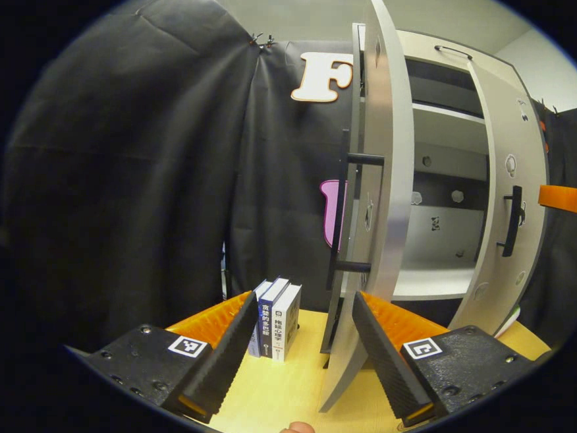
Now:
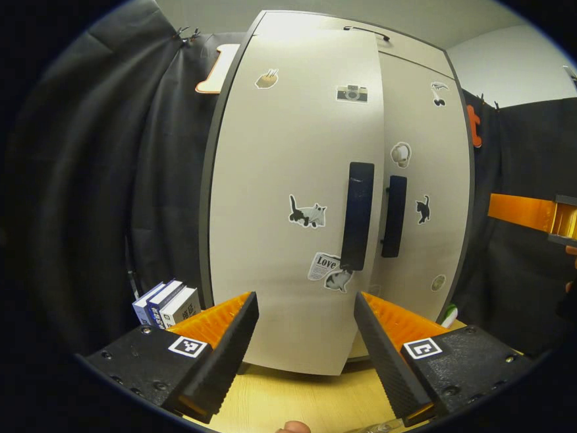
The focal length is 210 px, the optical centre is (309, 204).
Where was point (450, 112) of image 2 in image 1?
[530, 124]
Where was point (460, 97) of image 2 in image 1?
[532, 107]
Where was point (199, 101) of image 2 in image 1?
[295, 109]
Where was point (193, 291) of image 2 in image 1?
[298, 289]
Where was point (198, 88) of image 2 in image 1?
[294, 95]
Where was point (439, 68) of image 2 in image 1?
[513, 82]
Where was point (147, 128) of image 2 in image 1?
[244, 132]
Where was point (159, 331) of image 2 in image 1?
on the gripper
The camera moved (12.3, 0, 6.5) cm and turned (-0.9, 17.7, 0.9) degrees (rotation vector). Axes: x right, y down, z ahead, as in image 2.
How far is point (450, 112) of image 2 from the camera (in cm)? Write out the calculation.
Same point in image 1: (530, 124)
Lens distortion: too large to triangulate
Depth by eye ≈ 33.7 cm
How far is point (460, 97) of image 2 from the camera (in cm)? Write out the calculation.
Same point in image 1: (532, 107)
Lens distortion: too large to triangulate
Depth by eye ≈ 33.9 cm
